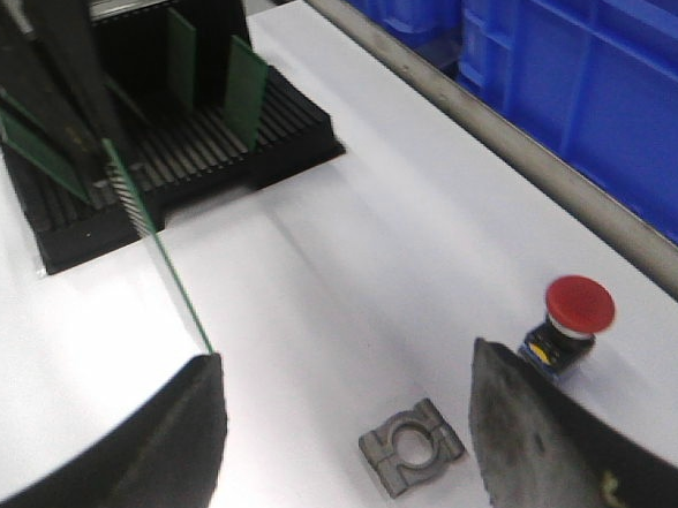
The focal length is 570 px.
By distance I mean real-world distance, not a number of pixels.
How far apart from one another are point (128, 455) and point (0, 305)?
0.402m

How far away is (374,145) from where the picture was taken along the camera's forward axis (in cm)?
52.5

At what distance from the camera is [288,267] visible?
0.438m

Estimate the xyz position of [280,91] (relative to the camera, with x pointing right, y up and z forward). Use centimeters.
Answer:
(-5.4, 15.2, 52.7)

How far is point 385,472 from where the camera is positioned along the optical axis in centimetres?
33.2

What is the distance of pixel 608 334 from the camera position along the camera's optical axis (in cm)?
40.1

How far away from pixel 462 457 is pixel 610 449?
0.961ft

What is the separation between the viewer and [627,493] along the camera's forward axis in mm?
66

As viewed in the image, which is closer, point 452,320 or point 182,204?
point 452,320

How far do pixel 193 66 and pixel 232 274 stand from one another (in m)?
0.194

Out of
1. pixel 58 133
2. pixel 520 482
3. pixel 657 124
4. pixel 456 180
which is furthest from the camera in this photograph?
pixel 456 180

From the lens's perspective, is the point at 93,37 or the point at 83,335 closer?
the point at 93,37

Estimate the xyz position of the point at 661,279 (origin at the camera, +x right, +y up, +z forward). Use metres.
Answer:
(0.240, -0.019, 0.428)

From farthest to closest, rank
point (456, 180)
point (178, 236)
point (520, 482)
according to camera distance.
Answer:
point (456, 180), point (178, 236), point (520, 482)

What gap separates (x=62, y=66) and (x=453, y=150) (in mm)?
396

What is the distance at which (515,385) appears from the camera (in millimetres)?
94

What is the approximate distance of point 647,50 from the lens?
34.7 centimetres

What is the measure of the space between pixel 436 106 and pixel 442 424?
1.099 feet

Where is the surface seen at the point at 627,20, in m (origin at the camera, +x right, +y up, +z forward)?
(0.175, 0.142, 0.344)

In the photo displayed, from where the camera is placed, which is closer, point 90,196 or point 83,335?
point 83,335

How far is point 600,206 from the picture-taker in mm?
446

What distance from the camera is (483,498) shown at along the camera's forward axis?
0.335 metres

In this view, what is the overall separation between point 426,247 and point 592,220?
137 millimetres
